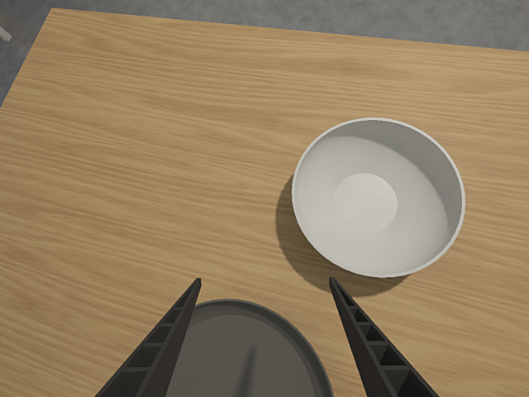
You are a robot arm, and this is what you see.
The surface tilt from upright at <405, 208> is 67°.
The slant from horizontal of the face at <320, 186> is 29°.
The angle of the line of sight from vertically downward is 16°.
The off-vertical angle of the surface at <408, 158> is 51°.
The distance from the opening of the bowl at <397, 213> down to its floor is 4.2cm.
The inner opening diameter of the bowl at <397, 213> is 14.8cm.
